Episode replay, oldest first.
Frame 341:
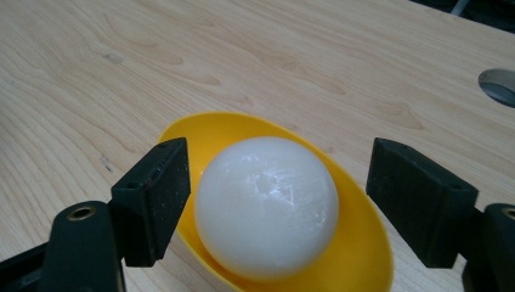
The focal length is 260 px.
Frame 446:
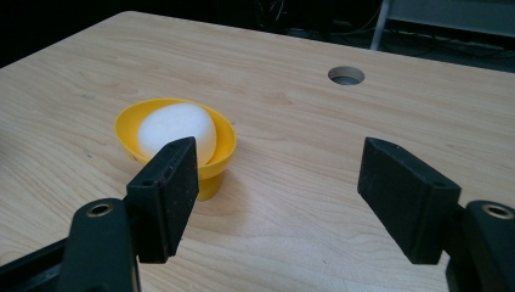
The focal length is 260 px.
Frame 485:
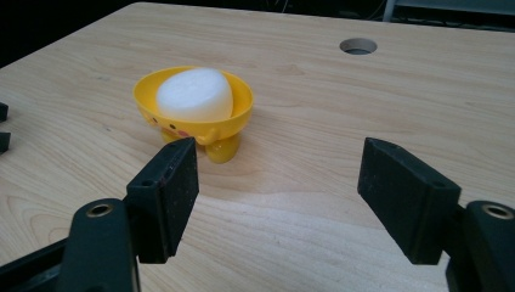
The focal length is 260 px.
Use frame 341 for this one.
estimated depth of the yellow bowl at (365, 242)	0.12 m.
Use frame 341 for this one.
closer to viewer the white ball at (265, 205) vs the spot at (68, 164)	The white ball at (265, 205).
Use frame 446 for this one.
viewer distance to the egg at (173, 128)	0.22 m.
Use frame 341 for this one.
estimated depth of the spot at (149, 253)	0.07 m.
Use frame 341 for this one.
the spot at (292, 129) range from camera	0.21 m.
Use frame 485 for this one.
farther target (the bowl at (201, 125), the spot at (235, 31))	The spot at (235, 31).
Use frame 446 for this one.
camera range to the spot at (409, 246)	0.07 m.
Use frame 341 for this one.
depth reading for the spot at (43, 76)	0.25 m.
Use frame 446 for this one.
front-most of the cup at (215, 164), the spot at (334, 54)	The cup at (215, 164).
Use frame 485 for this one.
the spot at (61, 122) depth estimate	0.33 m.
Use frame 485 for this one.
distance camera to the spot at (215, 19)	0.49 m.
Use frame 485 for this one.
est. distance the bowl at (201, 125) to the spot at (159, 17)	0.44 m.
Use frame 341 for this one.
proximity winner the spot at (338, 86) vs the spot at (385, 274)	The spot at (385, 274).
